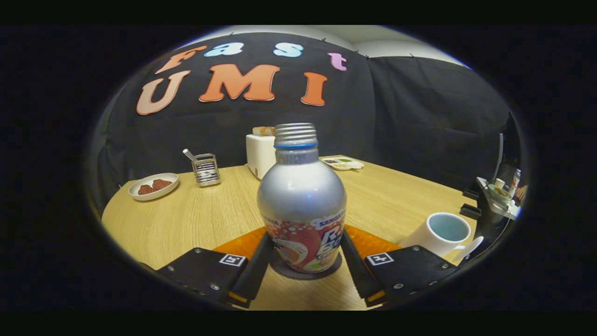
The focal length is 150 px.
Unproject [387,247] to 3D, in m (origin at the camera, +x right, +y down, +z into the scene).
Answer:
(0.060, 0.059, 0.083)

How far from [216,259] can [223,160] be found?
53.9cm

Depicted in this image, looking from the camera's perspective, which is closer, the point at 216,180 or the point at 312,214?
the point at 312,214

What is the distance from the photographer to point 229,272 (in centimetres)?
5.7

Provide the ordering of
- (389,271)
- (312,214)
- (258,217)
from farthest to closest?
1. (258,217)
2. (312,214)
3. (389,271)

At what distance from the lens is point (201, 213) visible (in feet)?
0.728

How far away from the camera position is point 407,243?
12.8 cm

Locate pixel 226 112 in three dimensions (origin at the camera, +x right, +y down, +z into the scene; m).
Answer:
(-0.272, -0.257, 0.469)

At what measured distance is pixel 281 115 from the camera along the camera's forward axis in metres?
0.545

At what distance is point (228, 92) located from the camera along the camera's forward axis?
435mm

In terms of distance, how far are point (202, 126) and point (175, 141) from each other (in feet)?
0.429

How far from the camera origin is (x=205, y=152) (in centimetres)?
49.2

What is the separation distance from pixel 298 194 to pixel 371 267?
6.4cm

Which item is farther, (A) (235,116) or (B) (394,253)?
(A) (235,116)

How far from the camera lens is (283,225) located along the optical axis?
0.297ft

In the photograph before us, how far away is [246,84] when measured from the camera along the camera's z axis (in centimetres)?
44.7

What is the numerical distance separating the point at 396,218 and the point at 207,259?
273 millimetres
